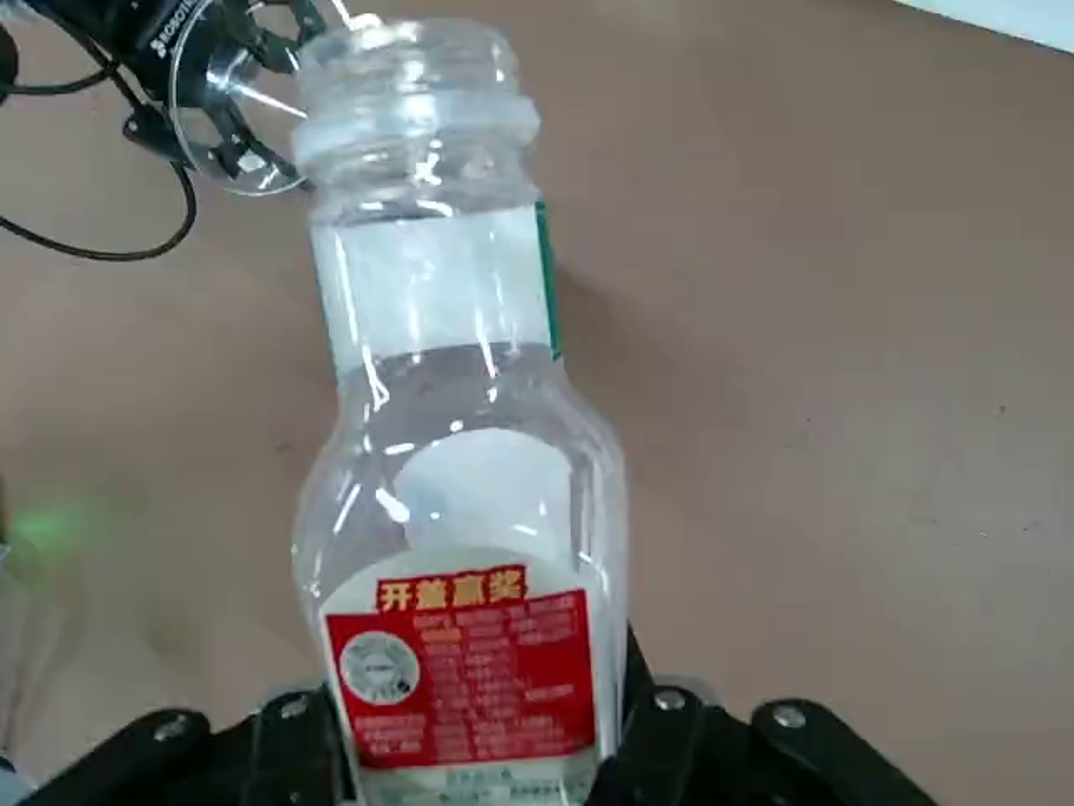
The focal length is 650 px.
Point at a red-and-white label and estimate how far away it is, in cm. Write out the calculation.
Location: (467, 670)
Opposite edges: (338, 677), (590, 656)
Apparent span = √((590 - 338)² + (677 - 656)²) = 253 px
Actual span ≈ 4.1 cm
Depth = focal length · actual span / apparent span = 650 · 4.1 / 253 = 10.5 cm
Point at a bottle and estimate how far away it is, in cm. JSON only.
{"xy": [460, 533], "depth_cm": 10.0}
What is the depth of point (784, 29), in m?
0.628
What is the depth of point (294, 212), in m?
0.750
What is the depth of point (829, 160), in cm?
60.6
